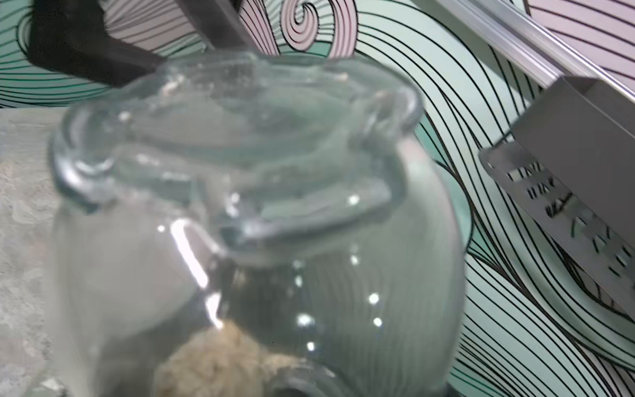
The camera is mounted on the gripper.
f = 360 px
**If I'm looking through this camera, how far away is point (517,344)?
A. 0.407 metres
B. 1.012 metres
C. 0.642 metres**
A.

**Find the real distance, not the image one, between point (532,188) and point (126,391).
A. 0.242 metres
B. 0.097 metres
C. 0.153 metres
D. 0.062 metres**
A.

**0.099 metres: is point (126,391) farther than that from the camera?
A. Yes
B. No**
B.

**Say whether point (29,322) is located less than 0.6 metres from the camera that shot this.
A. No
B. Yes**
B.

